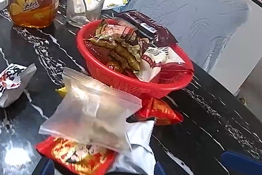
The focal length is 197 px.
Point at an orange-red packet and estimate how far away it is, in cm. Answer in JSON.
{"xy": [159, 111], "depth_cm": 23.2}
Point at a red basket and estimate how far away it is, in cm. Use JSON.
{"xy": [112, 76], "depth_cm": 21.7}
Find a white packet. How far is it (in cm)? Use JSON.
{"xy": [138, 150], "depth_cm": 20.0}
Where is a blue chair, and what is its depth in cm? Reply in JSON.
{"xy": [186, 12], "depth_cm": 58.4}
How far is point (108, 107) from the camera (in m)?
0.19
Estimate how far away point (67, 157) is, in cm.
18.1
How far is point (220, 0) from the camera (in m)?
0.51
